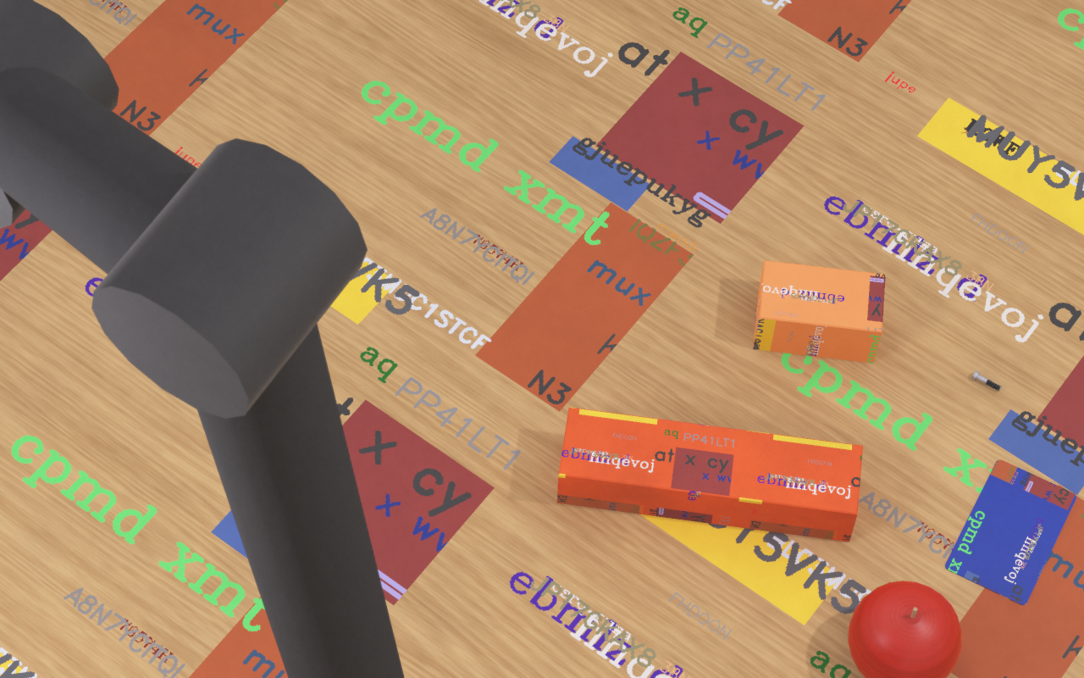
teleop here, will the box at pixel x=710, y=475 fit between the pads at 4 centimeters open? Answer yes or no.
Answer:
no
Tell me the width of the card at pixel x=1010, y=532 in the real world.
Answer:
Maybe 5 centimeters.
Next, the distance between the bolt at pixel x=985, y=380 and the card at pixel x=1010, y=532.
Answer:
roughly 11 centimeters
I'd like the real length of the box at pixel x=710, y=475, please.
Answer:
Best guess, 18 centimeters.
